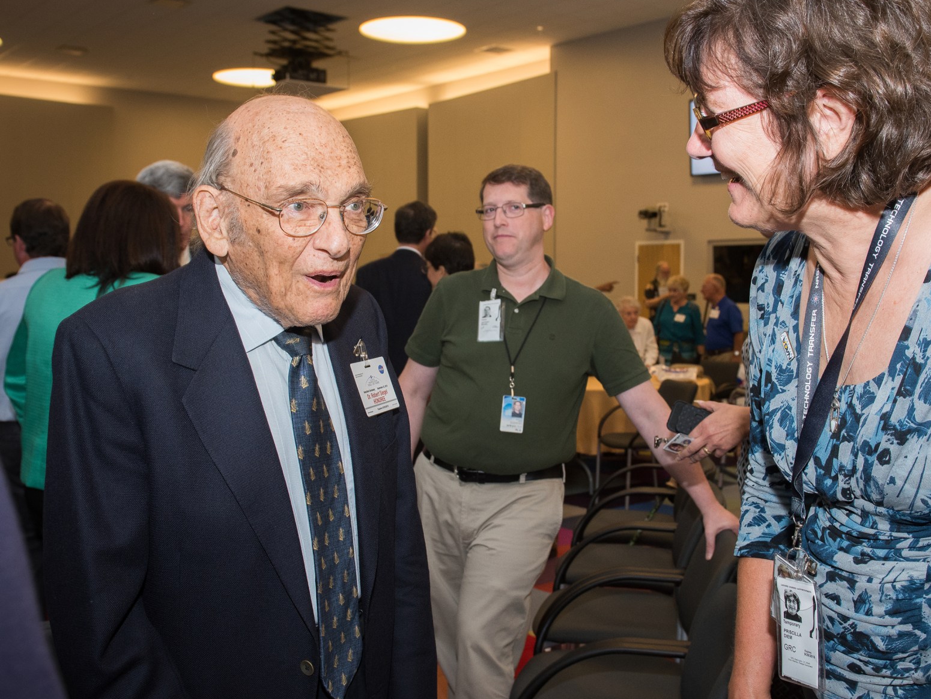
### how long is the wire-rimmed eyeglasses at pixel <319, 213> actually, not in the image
0.178 metres.

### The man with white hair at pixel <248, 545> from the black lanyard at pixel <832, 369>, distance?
0.619 metres.

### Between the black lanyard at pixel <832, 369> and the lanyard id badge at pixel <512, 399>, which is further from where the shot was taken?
The lanyard id badge.

